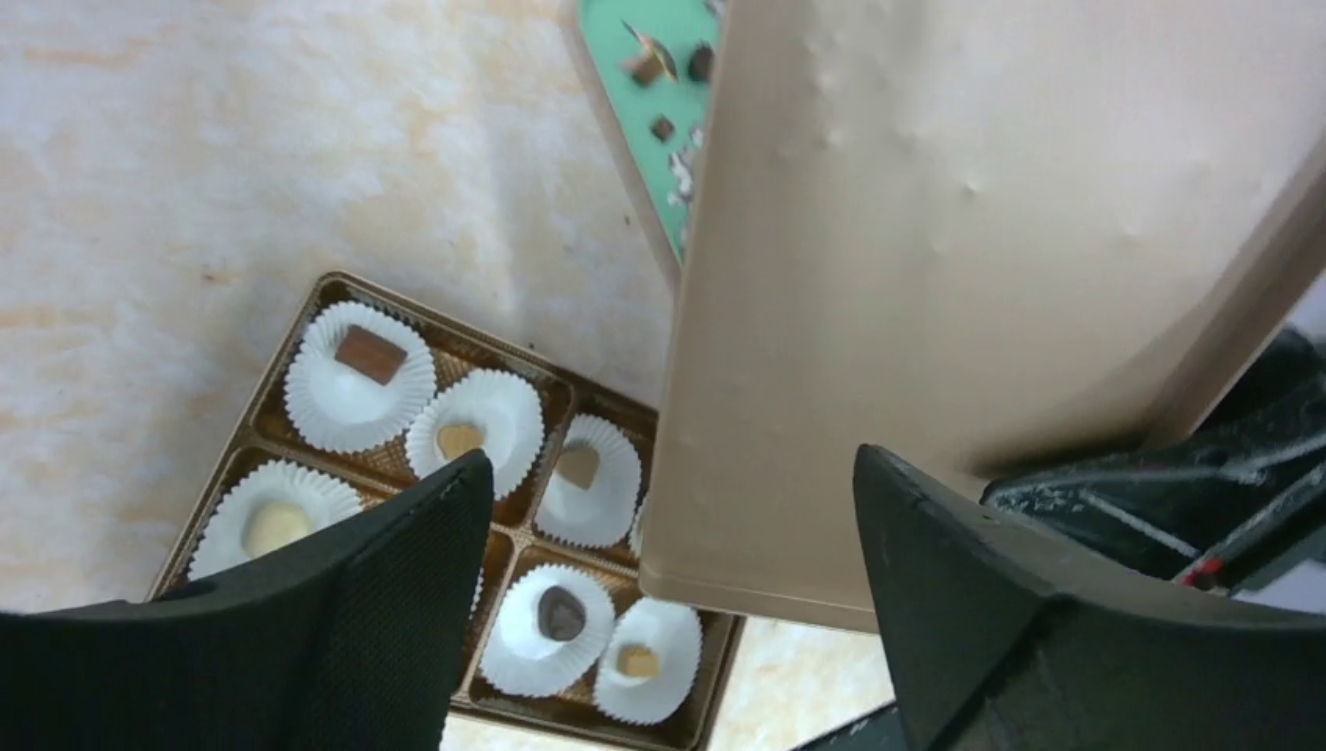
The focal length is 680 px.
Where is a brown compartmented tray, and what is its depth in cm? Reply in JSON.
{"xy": [469, 341], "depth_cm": 40.3}
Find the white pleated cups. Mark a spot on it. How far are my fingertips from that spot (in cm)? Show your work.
Where the fingertips would meet: pixel (674, 463), depth ~ 14.9 cm
White pleated cups: pixel (358, 380), depth ~ 39.3 cm
Ahead = object depth - fingertip depth = 39.3 - 14.9 = 24.4 cm
Right of the fingertips ~ -18.4 cm
Down from the fingertips ~ -1.6 cm
Straight-line distance = sqrt(ahead**2 + right**2 + down**2) = sqrt(24.4**2 + (-18.4)**2 + (-1.6)**2) = 30.6 cm
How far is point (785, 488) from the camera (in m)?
0.286
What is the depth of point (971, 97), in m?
0.194
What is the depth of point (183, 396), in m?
0.367
